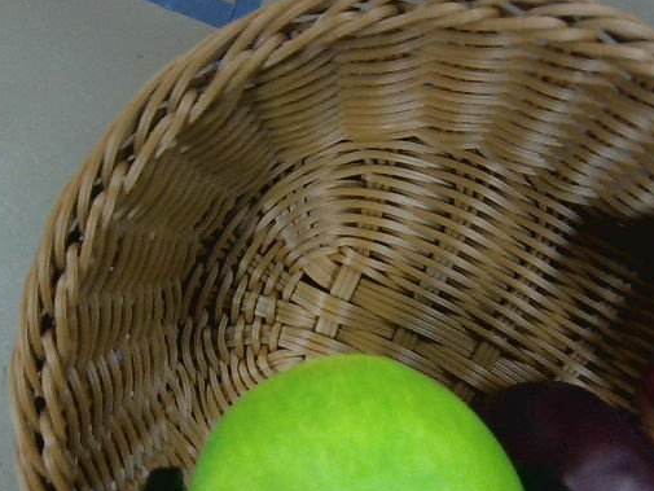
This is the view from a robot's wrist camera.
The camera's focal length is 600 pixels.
[request] Point (197, 106) closer than point (330, 337)?
[reply] Yes.
[request] please estimate depth for point (39, 228)
Use a full sentence.
[reply] By my estimate, point (39, 228) is 22.9 cm from the camera.
[request] Camera-to-point (549, 239) range? Use a full sentence.
[reply] From the viewpoint of this photo, point (549, 239) is 23.6 cm away.
[request] I need the actual distance from point (549, 239) to point (330, 337), not the on-screen one. Use a full sentence.
[reply] The segment joining point (549, 239) and point (330, 337) has a length of 9.2 cm.
[request] How far is point (95, 301) from me, looking through this camera? Use a full sentence.
[reply] The picture puts point (95, 301) at a depth of 17.8 cm.
